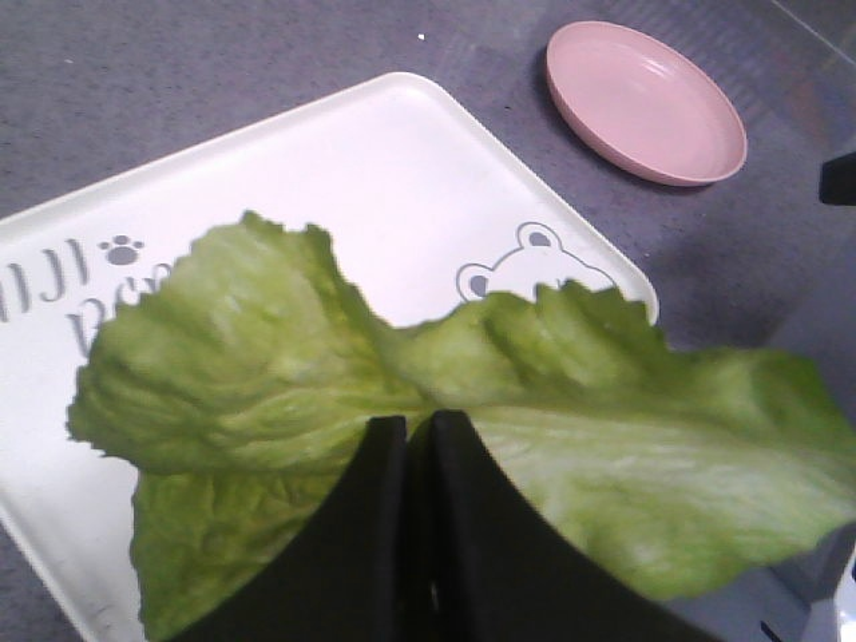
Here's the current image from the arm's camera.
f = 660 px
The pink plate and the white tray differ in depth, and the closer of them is the white tray.
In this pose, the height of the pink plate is 1.1 in.
